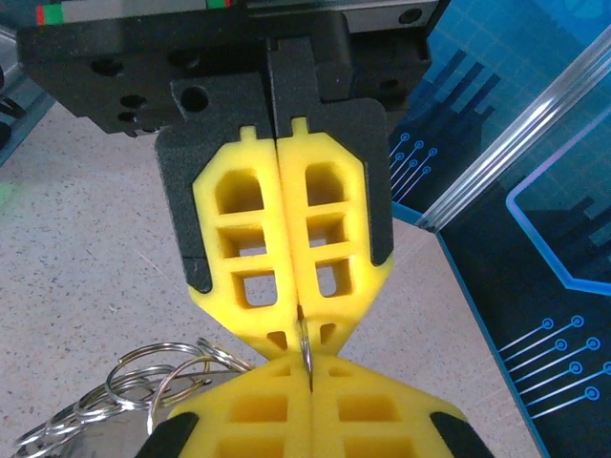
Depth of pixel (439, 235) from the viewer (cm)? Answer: 84.8 cm
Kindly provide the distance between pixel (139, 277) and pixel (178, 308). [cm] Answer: 5.0 cm
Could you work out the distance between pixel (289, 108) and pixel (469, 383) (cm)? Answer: 55.9 cm
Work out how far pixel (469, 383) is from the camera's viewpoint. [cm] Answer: 52.8 cm
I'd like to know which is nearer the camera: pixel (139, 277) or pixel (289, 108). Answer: pixel (289, 108)
